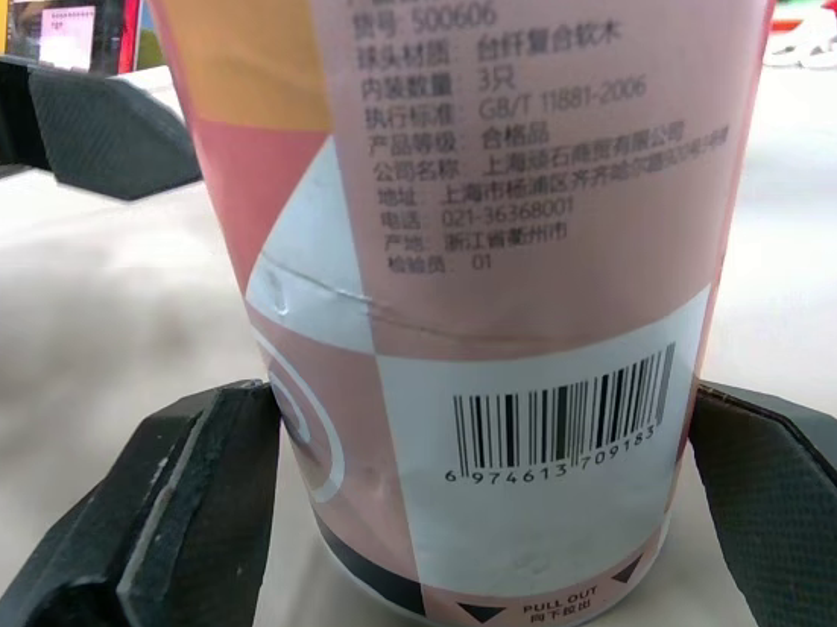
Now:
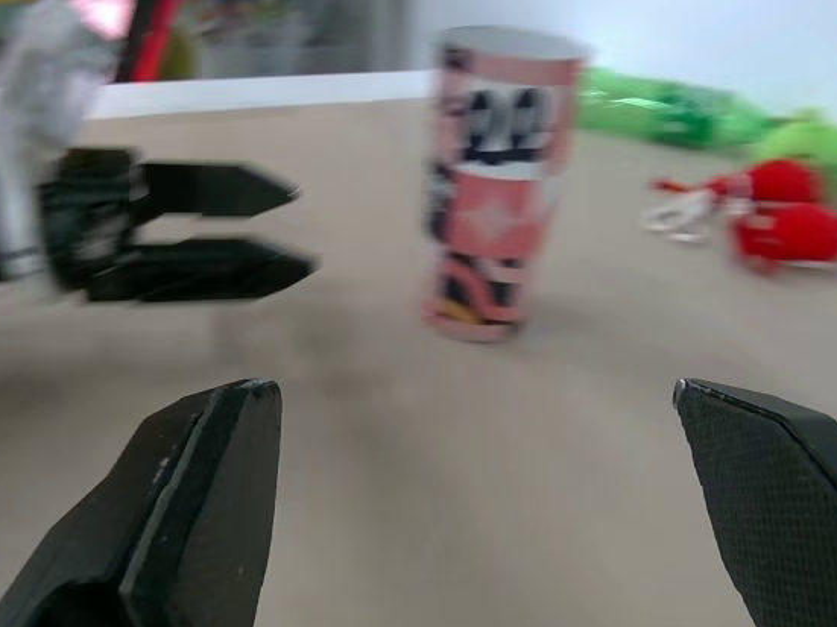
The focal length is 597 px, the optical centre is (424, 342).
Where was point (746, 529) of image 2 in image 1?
on the gripper
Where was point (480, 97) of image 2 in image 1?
out of view
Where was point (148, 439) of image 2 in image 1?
on the gripper
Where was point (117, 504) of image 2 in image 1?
on the gripper
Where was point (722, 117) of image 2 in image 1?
out of view
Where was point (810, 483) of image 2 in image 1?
on the gripper
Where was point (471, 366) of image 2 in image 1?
hidden
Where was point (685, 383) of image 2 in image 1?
on the gripper
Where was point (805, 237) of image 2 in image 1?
out of view
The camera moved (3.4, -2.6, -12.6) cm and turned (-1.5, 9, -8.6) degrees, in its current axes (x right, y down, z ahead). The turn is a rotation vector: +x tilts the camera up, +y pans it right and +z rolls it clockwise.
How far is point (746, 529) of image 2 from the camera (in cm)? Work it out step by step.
Match in image 1: it moves with the camera, so can't triangulate
Estimated depth ≈ 8.2 cm
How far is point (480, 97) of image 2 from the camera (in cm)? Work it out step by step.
Match in image 1: out of view, so can't triangulate
Estimated depth ≈ 26.2 cm
